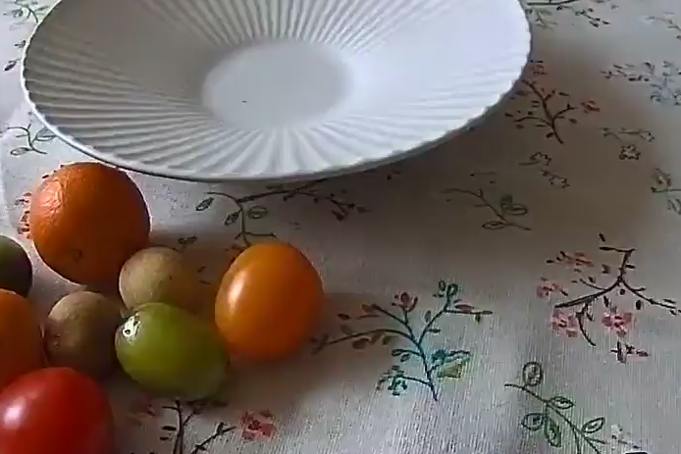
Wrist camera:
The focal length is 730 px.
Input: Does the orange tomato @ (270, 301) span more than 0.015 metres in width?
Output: yep
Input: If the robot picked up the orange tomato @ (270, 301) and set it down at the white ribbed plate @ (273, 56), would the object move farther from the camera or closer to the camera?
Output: farther
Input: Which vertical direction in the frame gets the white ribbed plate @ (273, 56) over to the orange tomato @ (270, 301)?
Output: down
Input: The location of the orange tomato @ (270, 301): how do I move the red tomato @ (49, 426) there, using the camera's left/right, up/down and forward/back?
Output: 0.055 metres right, then 0.033 metres up, then 0.035 metres forward
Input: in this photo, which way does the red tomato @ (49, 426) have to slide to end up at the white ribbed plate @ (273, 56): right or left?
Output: right
